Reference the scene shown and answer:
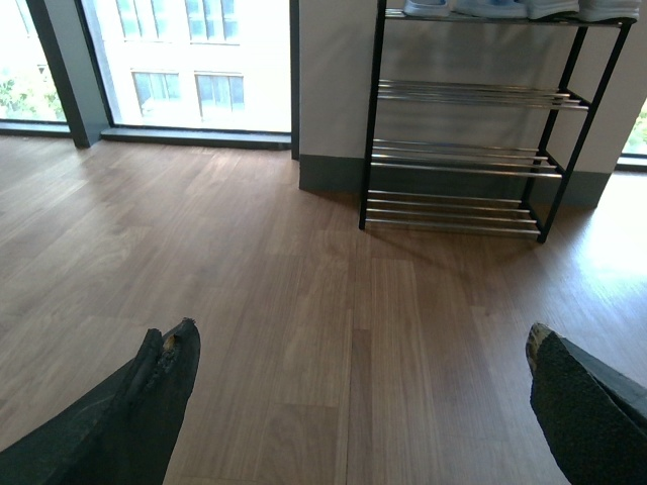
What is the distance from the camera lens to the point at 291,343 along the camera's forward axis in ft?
2.487

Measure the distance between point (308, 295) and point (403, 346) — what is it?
229 millimetres

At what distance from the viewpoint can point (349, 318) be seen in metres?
0.813

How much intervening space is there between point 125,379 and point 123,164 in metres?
1.585

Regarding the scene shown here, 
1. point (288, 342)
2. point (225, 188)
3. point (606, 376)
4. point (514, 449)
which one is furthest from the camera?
point (225, 188)

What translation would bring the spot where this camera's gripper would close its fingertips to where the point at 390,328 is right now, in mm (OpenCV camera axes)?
(124, 137, 690)

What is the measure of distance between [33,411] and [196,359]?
2.367ft

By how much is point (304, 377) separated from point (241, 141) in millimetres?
1164

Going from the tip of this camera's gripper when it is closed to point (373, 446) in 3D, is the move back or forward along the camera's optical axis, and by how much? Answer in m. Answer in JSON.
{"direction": "forward", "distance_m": 0.500}

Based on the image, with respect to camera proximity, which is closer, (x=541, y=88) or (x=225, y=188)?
(x=541, y=88)

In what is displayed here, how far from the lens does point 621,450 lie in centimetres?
7.1

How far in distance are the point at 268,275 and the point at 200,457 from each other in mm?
421

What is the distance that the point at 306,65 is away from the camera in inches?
41.19

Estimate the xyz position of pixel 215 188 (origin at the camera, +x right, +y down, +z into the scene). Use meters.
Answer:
(-0.346, -0.193, 1.305)

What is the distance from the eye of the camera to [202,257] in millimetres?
981

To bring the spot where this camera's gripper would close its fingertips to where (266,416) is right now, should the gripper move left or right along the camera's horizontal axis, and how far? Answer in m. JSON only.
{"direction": "left", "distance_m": 0.098}

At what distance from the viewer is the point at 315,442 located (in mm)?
607

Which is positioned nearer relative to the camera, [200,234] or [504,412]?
[504,412]

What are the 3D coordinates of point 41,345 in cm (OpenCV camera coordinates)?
(-52.3, 18.1, 74.5)

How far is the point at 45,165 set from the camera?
4.729 feet

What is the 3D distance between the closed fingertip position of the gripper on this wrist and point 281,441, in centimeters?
57.4

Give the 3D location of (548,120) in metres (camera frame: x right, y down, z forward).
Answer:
(0.611, -0.345, 1.083)

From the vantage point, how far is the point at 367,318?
0.814 metres

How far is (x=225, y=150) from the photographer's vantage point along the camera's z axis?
160.4cm

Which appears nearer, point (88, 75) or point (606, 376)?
point (606, 376)

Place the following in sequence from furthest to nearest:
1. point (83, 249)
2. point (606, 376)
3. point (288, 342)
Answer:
1. point (83, 249)
2. point (288, 342)
3. point (606, 376)

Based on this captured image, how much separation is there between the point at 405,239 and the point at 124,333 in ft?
2.269
